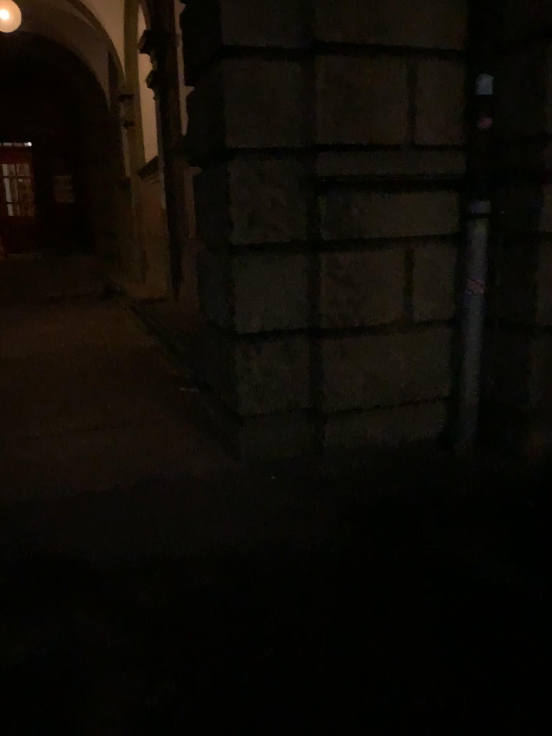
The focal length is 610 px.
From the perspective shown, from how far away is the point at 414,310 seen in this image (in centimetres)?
371

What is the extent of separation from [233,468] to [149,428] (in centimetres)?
96

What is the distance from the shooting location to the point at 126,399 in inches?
194

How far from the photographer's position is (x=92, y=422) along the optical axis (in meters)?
4.43

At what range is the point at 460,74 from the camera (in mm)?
3461

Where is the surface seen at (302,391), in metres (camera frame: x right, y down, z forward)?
(0.16, 0.19, 3.70)

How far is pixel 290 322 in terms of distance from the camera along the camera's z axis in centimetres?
361

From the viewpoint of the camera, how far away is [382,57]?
3.32 metres

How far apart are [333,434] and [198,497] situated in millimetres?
937

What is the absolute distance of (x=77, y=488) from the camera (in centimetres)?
346

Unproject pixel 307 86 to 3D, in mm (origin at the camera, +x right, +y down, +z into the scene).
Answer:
(177, -1473, 3307)

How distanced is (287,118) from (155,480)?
7.10 ft

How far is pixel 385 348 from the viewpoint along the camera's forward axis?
3.71 m

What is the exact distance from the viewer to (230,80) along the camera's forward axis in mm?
3260

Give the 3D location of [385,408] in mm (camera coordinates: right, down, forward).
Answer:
(685, 300, 3811)

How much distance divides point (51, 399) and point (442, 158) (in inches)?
133
